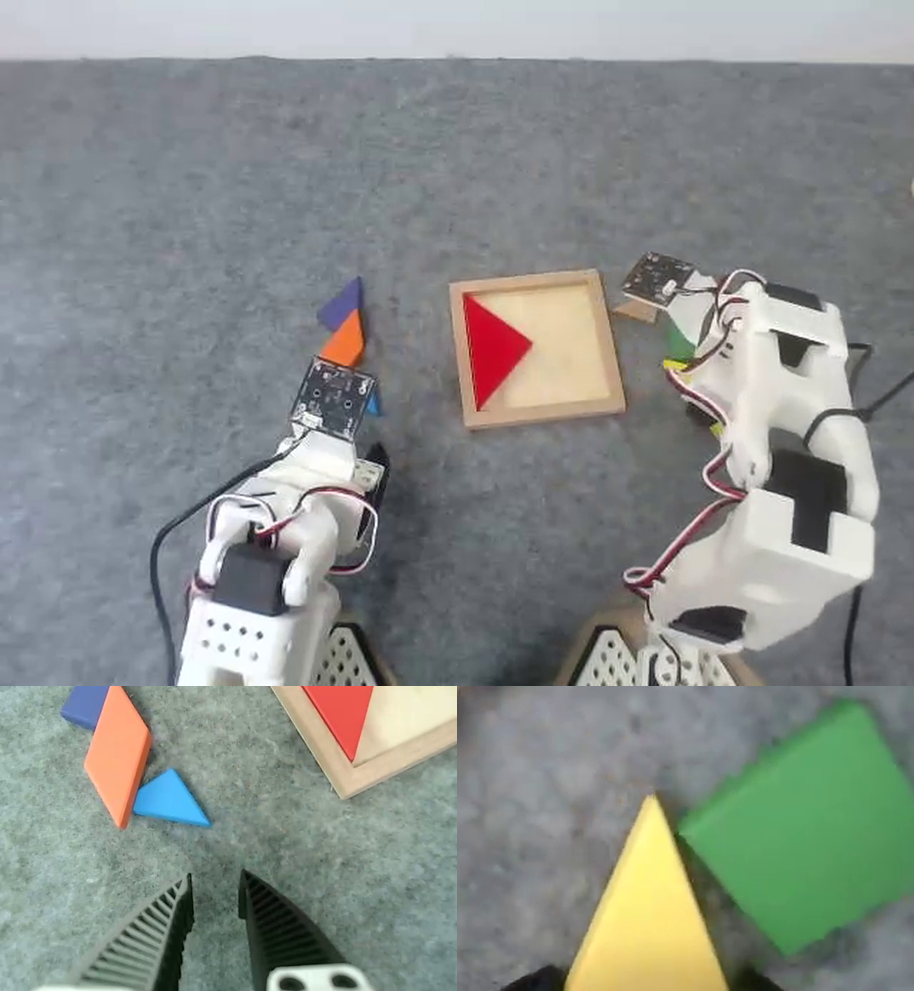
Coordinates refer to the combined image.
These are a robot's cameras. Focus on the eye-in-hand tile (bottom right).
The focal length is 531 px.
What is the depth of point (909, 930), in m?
0.112
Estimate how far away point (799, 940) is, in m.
0.104
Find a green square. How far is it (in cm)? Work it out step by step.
Location: (816, 830)
Opposite edges: (763, 756), (867, 909)
Size in pixels = √((867 − 763)² + (909 − 756)²) = 185 px
Actual size ≈ 3.5 cm
Distance from the camera = focal length × actual size ÷ size in pixels = 531 × 3.5 ÷ 185 = 10.0 cm
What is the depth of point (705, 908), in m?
0.109
